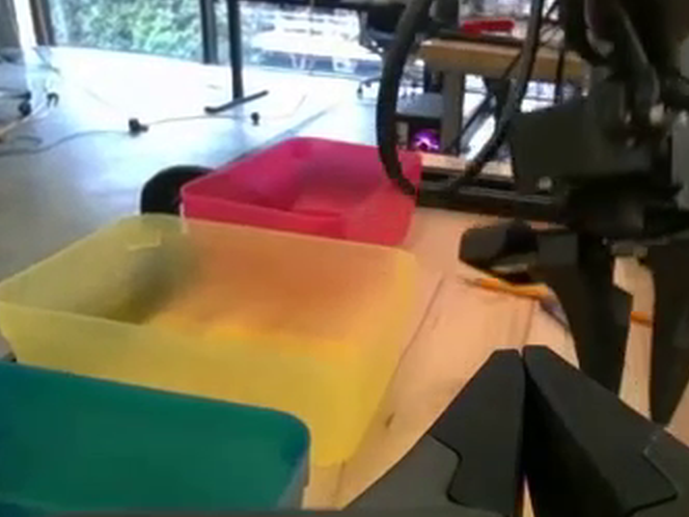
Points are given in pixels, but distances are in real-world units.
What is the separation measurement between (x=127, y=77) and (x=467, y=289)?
174.13 inches

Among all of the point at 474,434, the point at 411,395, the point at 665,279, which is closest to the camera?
the point at 474,434

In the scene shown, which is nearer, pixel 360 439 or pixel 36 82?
pixel 360 439

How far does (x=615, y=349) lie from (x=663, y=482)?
0.253 metres

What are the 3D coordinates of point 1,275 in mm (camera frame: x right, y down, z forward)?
(-1069, 53, 2323)

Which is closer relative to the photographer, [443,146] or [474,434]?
[474,434]

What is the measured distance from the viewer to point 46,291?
14.74 inches

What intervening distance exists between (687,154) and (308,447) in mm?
193

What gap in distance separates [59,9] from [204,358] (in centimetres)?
500.8

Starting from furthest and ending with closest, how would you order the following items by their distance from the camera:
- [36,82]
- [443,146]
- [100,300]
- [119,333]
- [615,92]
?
[36,82], [443,146], [100,300], [119,333], [615,92]

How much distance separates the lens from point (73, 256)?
39.5 centimetres

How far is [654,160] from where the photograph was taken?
25.6 centimetres

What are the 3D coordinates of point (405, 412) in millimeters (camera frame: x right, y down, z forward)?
(34, 84, 366)

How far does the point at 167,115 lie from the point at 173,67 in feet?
1.840

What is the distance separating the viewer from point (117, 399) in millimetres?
276

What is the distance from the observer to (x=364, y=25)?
3.891 m

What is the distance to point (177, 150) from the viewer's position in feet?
11.688

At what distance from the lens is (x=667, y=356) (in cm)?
26.4

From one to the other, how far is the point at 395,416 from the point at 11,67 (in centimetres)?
470.0

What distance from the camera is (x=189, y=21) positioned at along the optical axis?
4.466 m

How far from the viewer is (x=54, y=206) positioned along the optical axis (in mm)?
2867

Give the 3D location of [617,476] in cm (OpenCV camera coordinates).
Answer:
(2.6, 2.1, 6.1)

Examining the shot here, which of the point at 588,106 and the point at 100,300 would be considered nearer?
the point at 588,106
